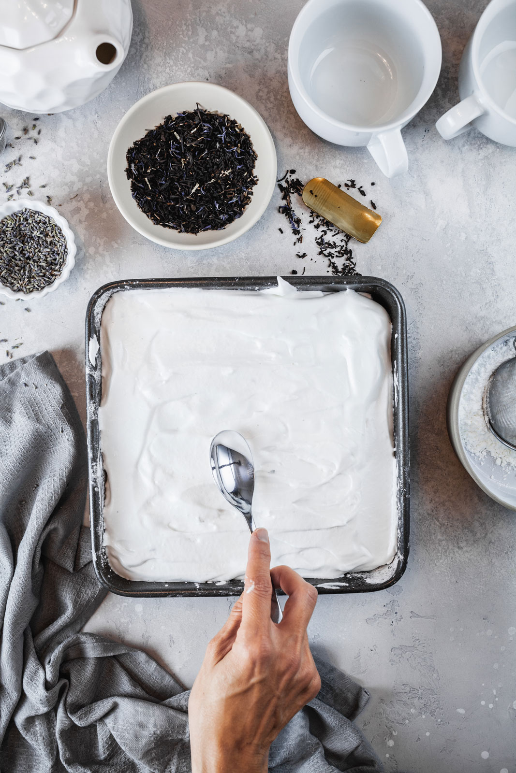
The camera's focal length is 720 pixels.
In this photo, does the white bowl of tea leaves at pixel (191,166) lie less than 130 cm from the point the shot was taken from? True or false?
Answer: true
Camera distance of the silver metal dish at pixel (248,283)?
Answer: The depth is 53.6 cm.
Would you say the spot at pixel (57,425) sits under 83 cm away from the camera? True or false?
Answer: true
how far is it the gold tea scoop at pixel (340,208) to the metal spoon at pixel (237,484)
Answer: Just about 23.3 cm.
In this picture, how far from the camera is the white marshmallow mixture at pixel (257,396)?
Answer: 53.8 cm from the camera.
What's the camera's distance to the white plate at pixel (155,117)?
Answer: About 56.8 cm from the camera.
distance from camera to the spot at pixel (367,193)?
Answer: Around 58.9 cm.
